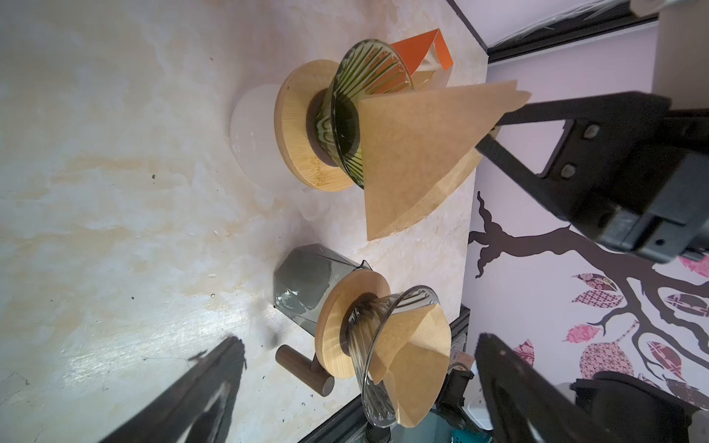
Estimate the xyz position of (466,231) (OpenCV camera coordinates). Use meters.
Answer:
(0.308, 0.056, 0.709)

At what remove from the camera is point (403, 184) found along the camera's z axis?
0.158m

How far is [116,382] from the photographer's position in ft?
0.666

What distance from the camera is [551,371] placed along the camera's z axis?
0.655 meters

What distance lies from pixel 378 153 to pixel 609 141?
0.124m

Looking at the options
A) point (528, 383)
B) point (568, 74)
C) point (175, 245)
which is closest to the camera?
point (528, 383)

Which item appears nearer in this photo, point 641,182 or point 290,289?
point 641,182

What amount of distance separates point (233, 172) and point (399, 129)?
175 mm

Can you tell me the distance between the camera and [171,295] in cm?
22.3

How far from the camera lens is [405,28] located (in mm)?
415

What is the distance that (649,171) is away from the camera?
114 mm

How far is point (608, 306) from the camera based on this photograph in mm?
577

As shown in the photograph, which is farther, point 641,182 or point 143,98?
point 143,98

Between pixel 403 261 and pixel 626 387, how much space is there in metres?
0.316

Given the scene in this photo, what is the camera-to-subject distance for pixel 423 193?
15.1 cm

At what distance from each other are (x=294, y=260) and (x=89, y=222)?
0.171m

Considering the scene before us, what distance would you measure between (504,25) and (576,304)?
2.254 feet

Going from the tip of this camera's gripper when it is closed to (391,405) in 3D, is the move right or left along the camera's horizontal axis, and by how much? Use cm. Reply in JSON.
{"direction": "right", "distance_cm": 2.4}

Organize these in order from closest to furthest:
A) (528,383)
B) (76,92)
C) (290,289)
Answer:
(528,383) < (76,92) < (290,289)

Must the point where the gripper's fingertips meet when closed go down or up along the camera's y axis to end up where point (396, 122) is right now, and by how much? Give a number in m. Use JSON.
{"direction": "up", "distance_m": 0.107}

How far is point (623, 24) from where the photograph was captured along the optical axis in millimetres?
544

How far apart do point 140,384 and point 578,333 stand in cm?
85.1

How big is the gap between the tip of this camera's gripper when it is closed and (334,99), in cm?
12.2

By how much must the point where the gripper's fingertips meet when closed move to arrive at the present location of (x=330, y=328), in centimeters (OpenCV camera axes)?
(-2.5, 4.7, 12.8)

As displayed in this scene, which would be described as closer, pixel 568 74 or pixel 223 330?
pixel 223 330

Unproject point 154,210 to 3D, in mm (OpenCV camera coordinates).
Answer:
(-172, 0, 207)

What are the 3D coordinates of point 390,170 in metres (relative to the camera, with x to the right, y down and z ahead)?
(0.021, -0.025, 0.165)
